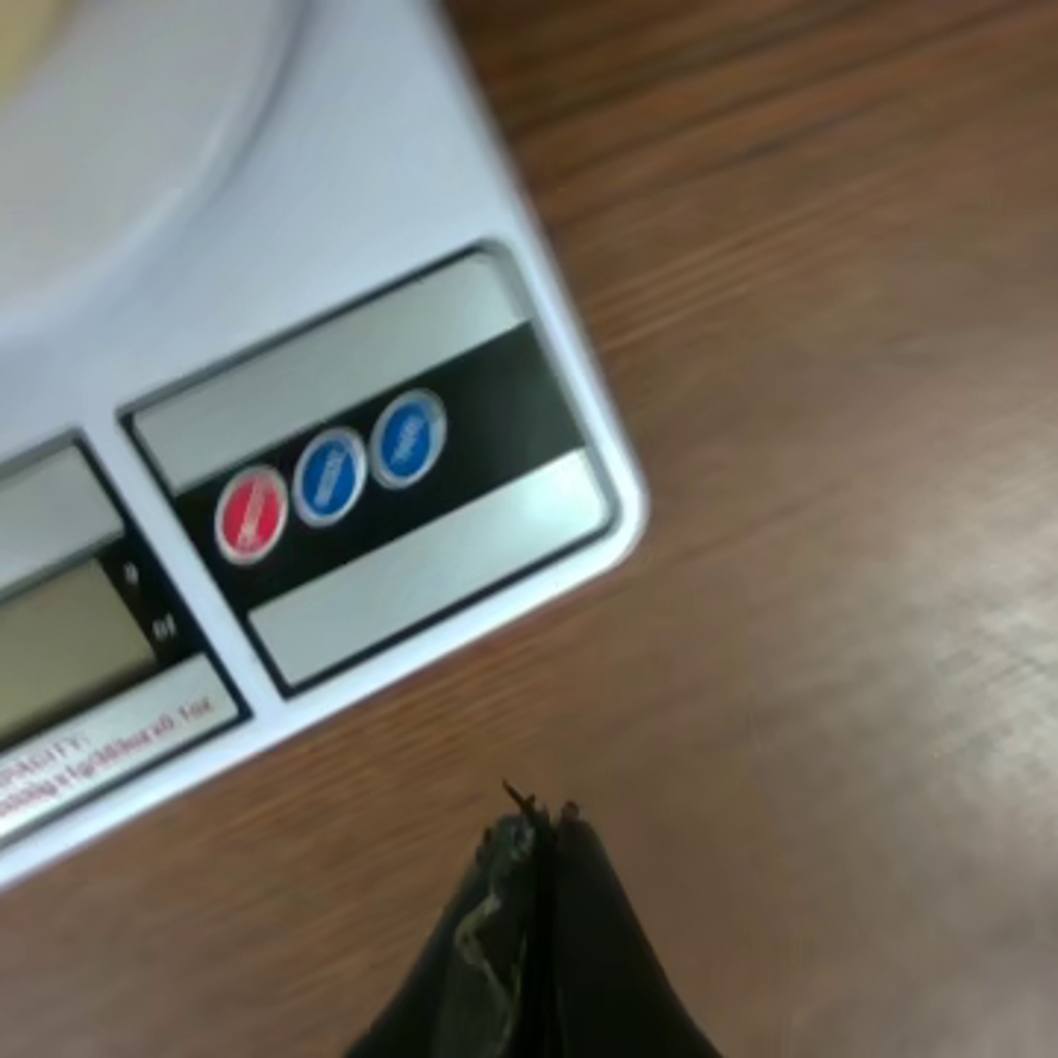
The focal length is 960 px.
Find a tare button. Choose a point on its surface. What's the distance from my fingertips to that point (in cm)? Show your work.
Where the fingertips would meet: pixel (550, 868), depth ≈ 9.5 cm
Tare button: pixel (333, 465), depth ≈ 15.9 cm
Forward = object depth − fingertip depth = 15.9 − 9.5 = 6.4 cm
Right of the fingertips ≈ -3.7 cm
Down from the fingertips ≈ -4.4 cm
Distance = √(forward² + right² + down²) = √(6.4² + (-3.7)² + (-4.4)²) = 8.6 cm
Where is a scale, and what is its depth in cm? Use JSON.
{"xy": [77, 504], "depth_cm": 15.1}
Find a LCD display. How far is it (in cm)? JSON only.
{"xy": [60, 642], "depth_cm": 15.5}
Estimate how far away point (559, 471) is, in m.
0.168
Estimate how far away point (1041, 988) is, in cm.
22.1
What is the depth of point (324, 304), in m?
0.153
